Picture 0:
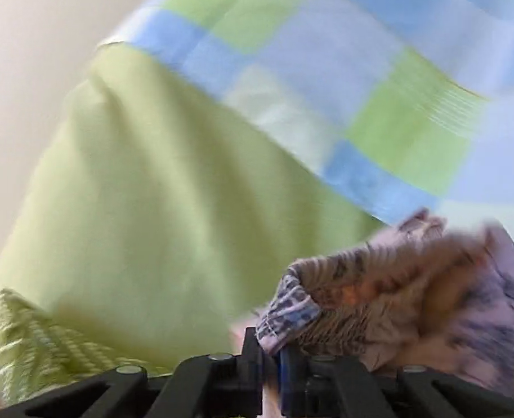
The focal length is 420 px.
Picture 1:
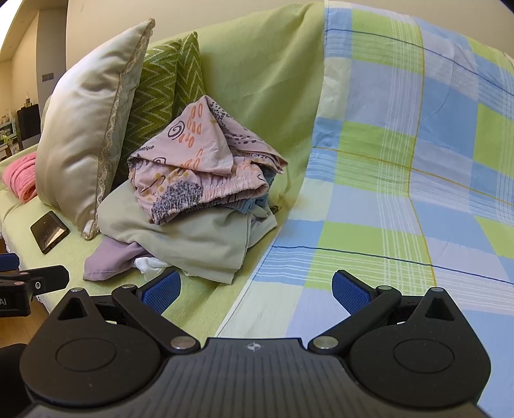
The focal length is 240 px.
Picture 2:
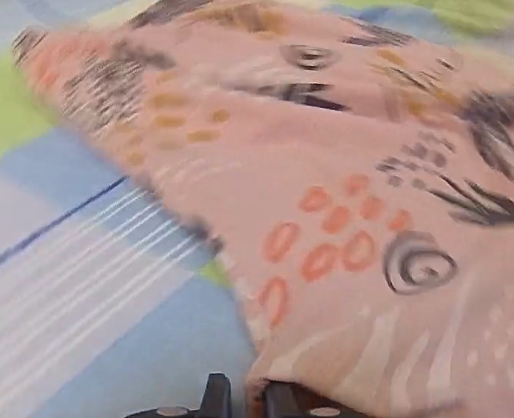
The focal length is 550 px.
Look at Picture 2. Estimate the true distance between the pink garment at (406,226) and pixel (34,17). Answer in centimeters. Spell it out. thirty-nine centimetres
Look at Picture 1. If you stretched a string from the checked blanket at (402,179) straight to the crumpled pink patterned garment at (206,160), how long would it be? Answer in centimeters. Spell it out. forty-two centimetres
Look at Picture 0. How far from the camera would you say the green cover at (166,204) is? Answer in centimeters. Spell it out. fifty-three centimetres
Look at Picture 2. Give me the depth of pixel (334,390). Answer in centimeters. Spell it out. sixteen centimetres
